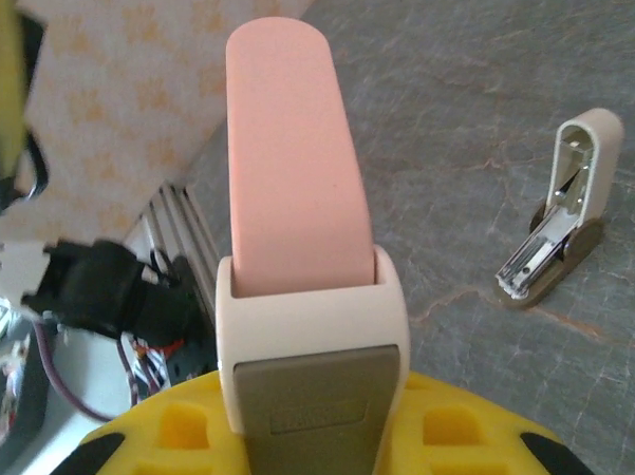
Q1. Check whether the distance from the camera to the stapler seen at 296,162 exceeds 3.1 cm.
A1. yes

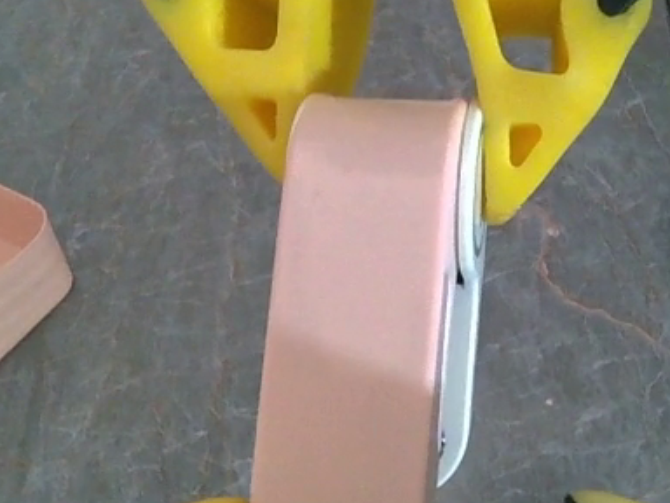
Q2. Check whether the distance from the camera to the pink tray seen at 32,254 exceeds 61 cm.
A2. no

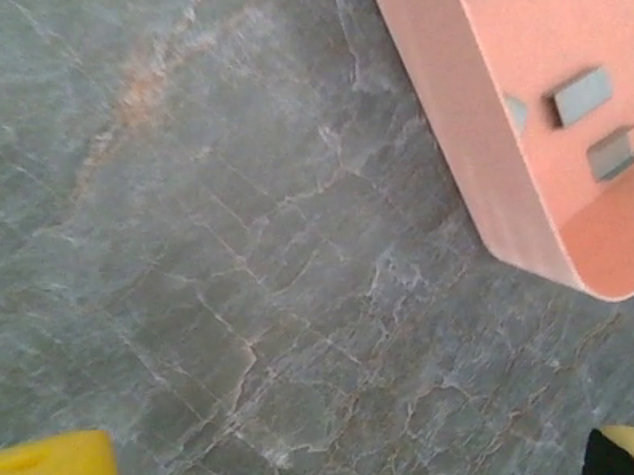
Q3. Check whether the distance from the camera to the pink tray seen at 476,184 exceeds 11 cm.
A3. yes

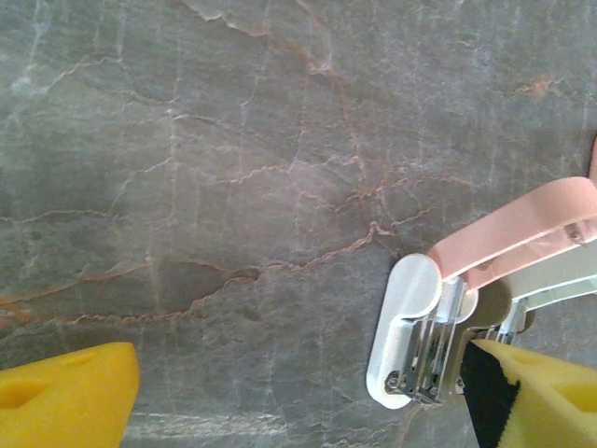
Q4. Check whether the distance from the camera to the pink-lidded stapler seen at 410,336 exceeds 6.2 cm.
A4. yes

